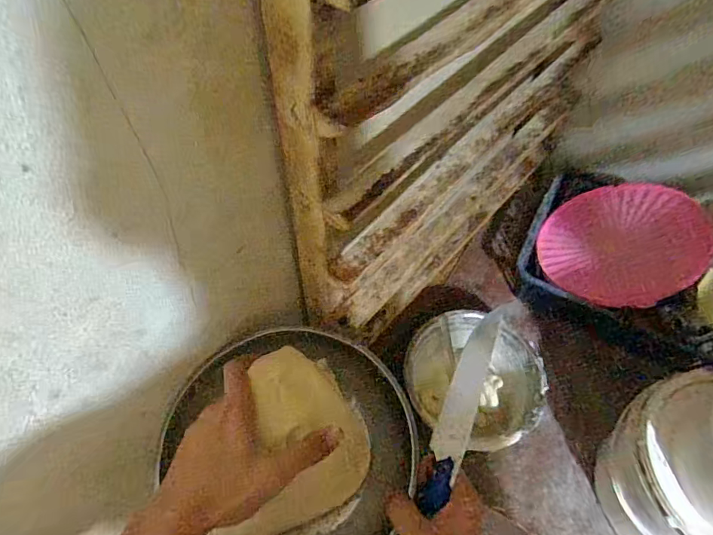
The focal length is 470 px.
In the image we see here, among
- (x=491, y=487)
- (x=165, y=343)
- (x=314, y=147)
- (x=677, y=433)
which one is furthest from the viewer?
(x=491, y=487)

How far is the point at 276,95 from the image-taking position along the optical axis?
33.4 cm

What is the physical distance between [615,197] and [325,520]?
0.69 meters

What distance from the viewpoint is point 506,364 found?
70.5 centimetres

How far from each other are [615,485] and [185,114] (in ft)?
2.08

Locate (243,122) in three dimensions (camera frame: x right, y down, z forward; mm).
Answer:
(-84, -108, 347)

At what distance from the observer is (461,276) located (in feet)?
2.75

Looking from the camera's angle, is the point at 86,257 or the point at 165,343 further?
the point at 165,343

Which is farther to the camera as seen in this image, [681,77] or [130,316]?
[681,77]

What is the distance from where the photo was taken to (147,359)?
1.368ft

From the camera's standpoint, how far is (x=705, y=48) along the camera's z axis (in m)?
0.73

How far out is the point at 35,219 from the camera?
0.26 metres

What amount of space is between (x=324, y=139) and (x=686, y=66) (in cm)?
74.9

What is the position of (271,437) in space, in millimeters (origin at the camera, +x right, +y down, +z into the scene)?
(-72, 144, 397)

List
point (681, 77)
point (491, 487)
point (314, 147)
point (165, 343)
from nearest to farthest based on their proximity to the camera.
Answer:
1. point (314, 147)
2. point (165, 343)
3. point (491, 487)
4. point (681, 77)

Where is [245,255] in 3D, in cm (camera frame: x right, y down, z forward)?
(-10.8, -1.1, 45.4)

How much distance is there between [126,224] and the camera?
317 mm

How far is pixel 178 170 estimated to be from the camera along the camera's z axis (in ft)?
1.06

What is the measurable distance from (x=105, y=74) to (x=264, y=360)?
10.77 inches

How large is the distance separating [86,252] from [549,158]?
0.77 meters

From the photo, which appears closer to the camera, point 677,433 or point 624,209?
point 677,433

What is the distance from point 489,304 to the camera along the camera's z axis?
0.82 meters

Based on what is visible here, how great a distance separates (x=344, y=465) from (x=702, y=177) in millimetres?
799
